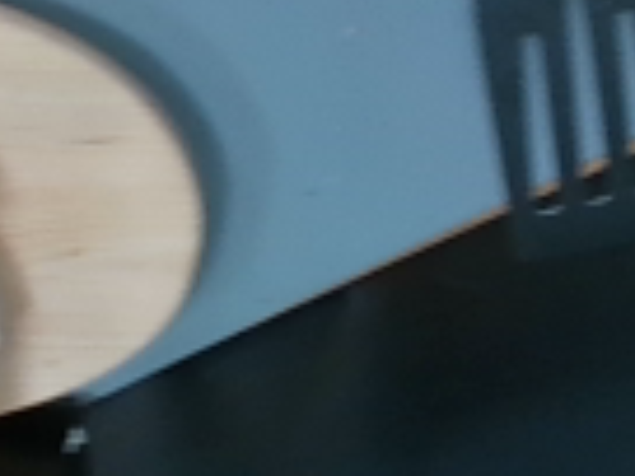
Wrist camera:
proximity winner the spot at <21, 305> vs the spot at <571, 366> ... spot at <21, 305>
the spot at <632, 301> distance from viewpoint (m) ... 0.545
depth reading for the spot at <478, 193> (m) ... 0.350
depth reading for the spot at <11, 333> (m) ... 0.349
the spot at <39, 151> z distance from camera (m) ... 0.322
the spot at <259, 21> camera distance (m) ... 0.325
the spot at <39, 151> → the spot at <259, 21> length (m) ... 0.058
